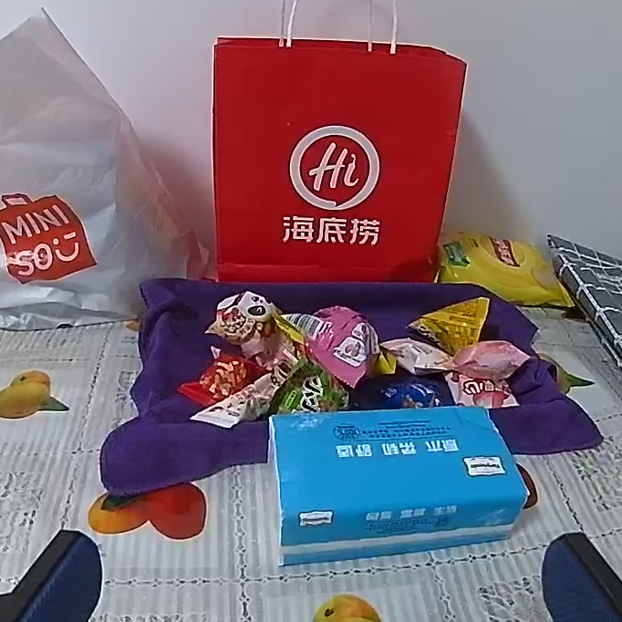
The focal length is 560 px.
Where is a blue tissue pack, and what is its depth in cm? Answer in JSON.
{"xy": [368, 482], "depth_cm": 32.5}
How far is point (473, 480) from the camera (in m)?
0.333
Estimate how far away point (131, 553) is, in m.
0.337
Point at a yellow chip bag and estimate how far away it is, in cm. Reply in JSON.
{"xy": [505, 268], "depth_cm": 62.1}
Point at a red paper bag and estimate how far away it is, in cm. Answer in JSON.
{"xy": [333, 136], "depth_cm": 48.2}
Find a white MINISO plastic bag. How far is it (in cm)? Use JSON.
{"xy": [45, 206], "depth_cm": 44.0}
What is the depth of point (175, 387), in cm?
43.3
